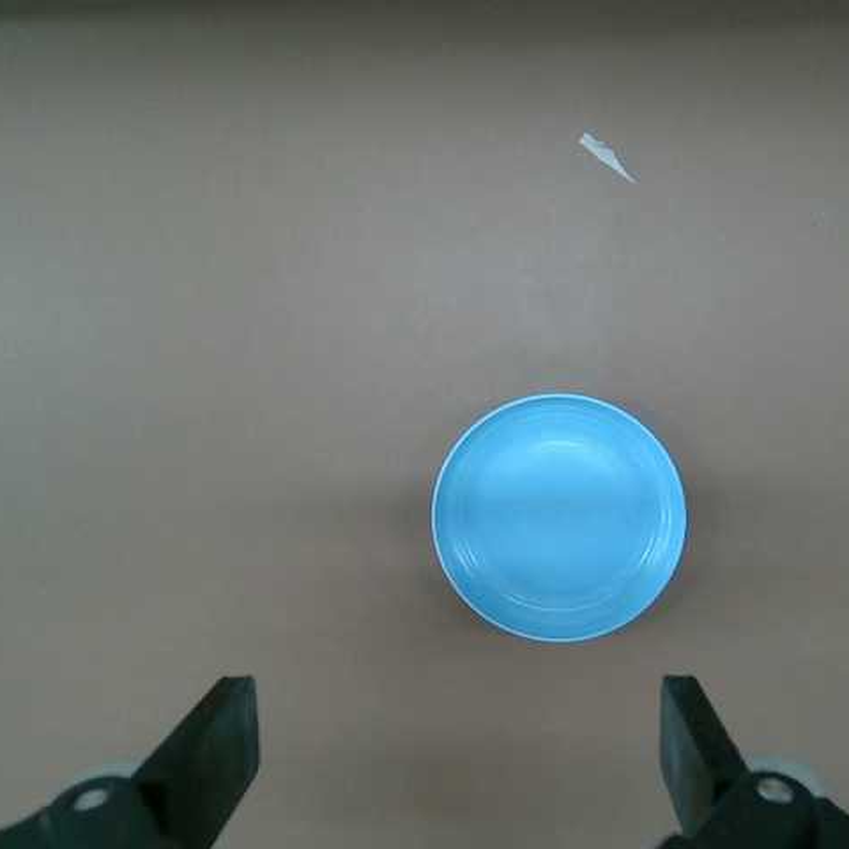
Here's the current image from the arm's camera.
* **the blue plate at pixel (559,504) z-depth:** 553 millimetres.
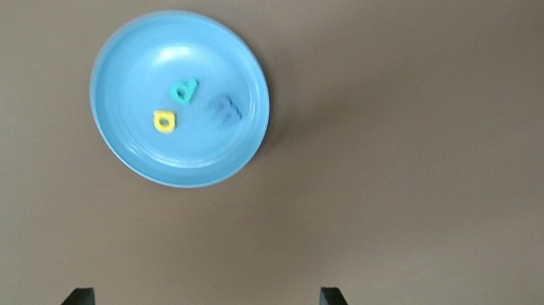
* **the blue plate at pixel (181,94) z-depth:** 434 millimetres.
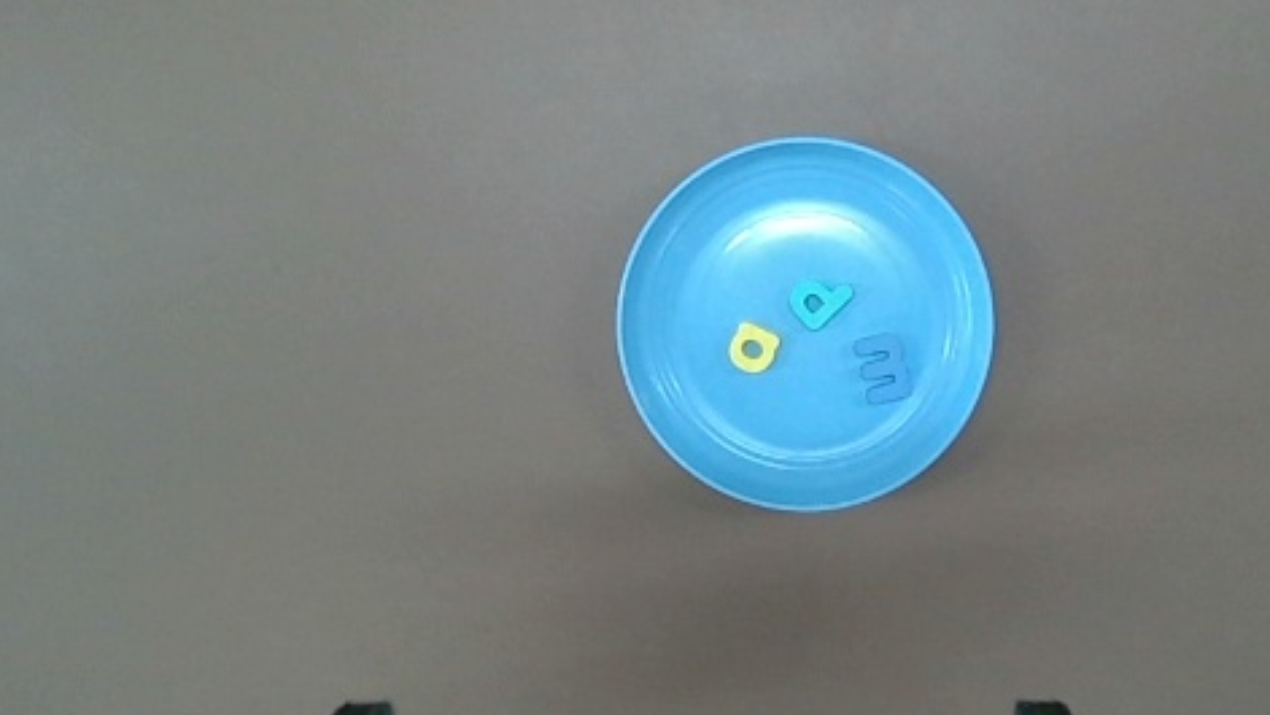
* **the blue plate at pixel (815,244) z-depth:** 563 millimetres.
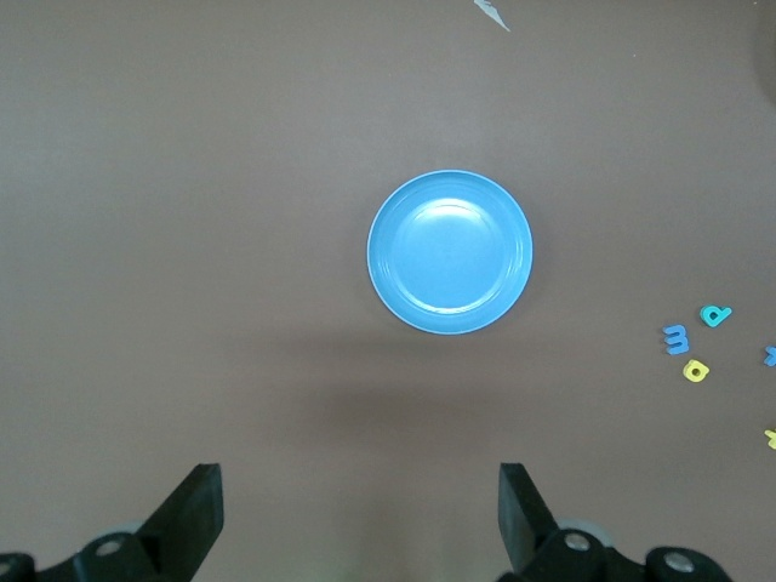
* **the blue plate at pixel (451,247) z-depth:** 581 millimetres.
